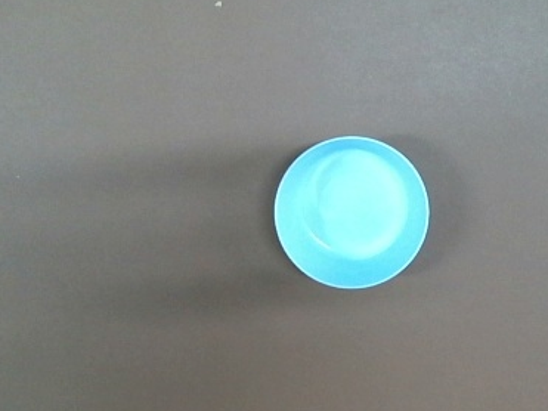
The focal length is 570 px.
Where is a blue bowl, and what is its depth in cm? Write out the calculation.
Location: (353, 212)
Edges: (274, 212), (429, 212)
Span in pixels = 429 - 274 = 155 px
Actual span ≈ 12.5 cm
Distance from the camera = focal length · actual span / span in pixels = 570 · 12.5 / 155 = 46.0 cm
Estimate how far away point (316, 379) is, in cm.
53.7
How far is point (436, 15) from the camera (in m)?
0.44
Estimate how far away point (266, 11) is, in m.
0.44
